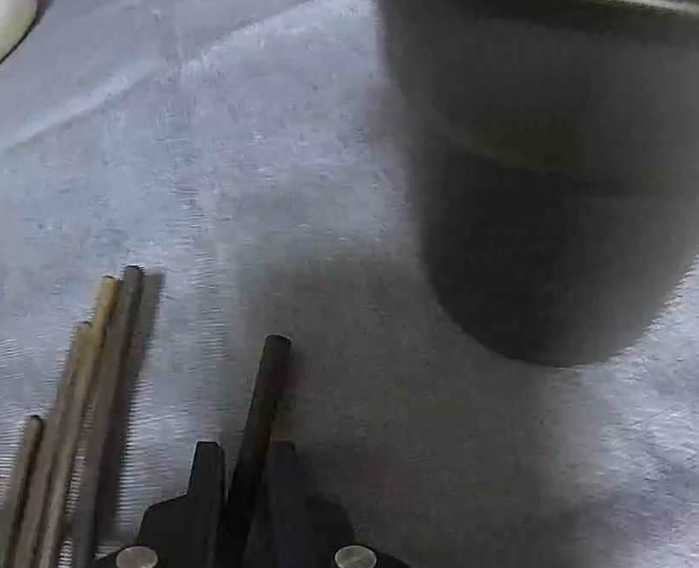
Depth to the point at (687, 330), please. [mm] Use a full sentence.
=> From the viewpoint of this photo, the point at (687, 330) is 120 mm away.
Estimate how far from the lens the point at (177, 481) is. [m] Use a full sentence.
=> The point at (177, 481) sits 0.126 m from the camera.
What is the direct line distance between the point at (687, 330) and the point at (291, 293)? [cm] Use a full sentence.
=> Going straight from the point at (687, 330) to the point at (291, 293) covers 11.3 cm.
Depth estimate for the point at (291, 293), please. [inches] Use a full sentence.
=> The point at (291, 293) lies at roughly 5.9 in from the camera.
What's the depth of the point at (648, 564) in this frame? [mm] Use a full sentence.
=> The point at (648, 564) appears at a camera distance of 93 mm.
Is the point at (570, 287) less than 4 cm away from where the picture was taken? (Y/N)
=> N
